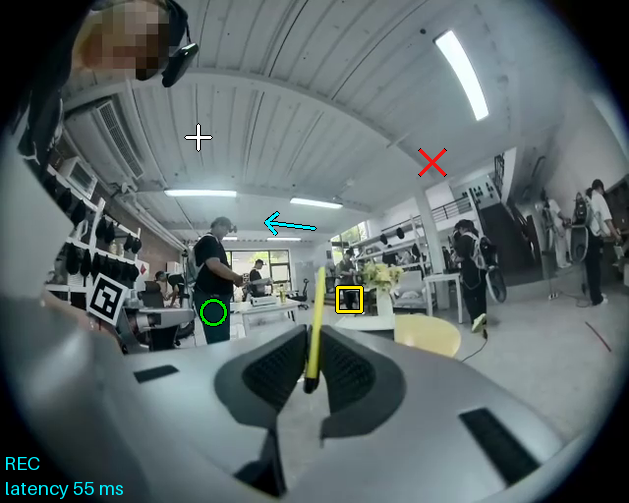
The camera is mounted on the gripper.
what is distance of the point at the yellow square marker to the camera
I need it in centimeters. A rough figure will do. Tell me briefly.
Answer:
About 381 centimeters.
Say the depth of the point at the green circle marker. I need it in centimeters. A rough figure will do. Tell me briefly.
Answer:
Looks like 121 centimeters.
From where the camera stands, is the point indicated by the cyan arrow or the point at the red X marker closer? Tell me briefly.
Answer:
The point at the red X marker, it seems.
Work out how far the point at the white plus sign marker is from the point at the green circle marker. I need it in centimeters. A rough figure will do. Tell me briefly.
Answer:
About 228 centimeters.
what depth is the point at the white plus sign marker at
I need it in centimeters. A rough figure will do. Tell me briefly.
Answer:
Depth: 141 centimeters.
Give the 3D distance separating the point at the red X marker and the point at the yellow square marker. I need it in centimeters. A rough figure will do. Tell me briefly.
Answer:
Around 384 centimeters.
